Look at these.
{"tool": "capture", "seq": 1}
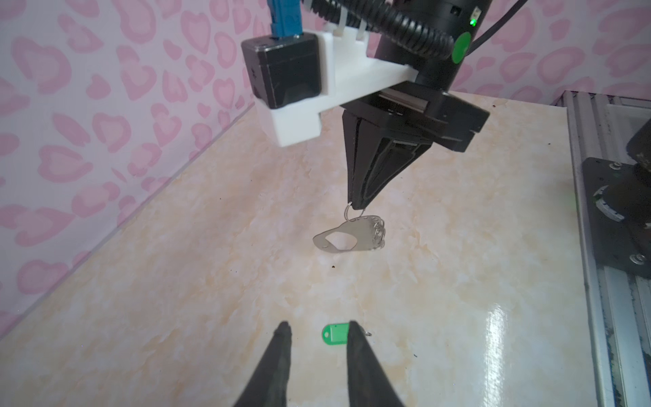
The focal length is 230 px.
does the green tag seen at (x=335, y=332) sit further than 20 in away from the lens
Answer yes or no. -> no
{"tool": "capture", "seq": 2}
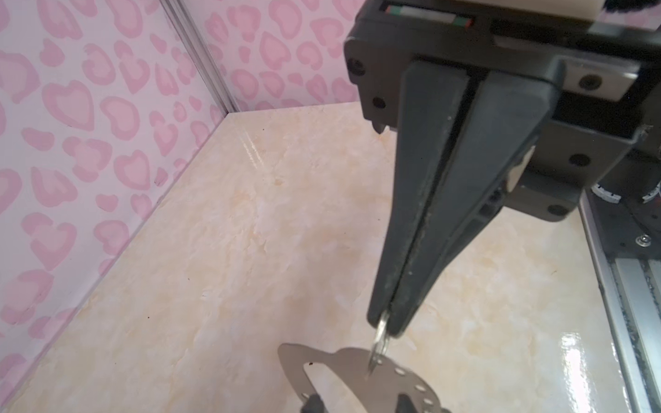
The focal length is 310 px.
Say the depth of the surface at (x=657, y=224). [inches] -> 12.6 in
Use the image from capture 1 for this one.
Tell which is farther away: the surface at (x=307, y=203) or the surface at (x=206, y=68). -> the surface at (x=206, y=68)
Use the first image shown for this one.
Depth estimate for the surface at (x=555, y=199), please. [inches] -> 14.4 in
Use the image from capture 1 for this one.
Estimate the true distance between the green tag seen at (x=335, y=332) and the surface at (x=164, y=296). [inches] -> 10.4 in
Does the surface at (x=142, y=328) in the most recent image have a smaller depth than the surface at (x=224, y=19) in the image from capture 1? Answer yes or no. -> yes
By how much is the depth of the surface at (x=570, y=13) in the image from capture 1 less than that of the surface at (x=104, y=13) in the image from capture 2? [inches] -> 6.1 in
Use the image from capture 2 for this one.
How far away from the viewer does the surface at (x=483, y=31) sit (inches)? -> 3.9 in
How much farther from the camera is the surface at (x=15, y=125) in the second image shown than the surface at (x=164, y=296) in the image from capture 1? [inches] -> 5.2 in
